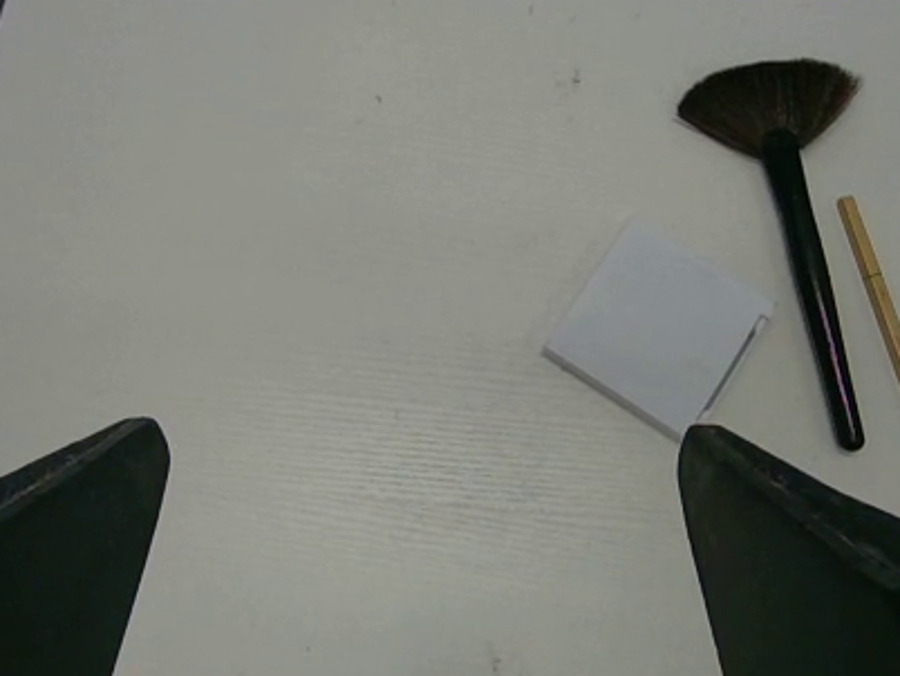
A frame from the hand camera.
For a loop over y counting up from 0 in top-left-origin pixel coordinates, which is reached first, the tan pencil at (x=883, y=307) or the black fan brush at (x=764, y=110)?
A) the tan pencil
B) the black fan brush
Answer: B
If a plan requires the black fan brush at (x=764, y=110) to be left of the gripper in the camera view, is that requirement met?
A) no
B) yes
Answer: A
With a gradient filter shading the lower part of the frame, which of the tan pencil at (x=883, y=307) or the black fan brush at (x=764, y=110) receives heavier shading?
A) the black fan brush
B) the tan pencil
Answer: B
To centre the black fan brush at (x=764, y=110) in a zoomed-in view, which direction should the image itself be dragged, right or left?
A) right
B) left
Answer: B
